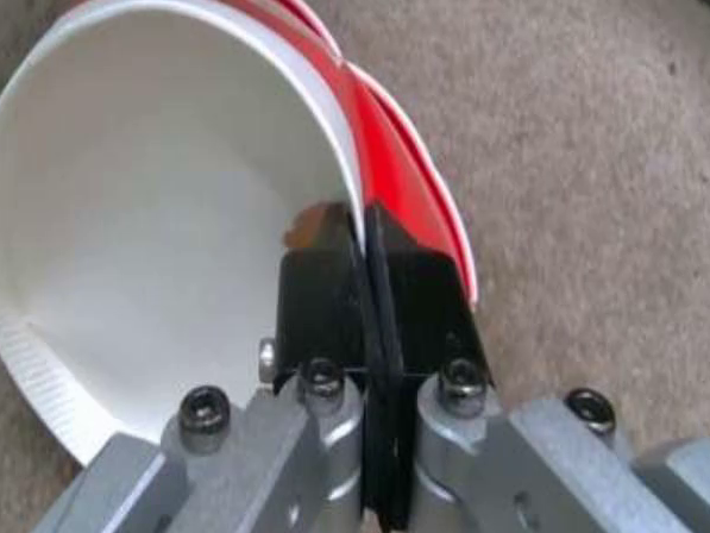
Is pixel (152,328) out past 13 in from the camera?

No

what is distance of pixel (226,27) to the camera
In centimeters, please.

13.4 cm

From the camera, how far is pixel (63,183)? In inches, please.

6.0 in

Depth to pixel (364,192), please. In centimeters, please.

14.8 cm

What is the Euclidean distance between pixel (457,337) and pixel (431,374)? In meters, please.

0.010 m

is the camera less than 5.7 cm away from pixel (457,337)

No

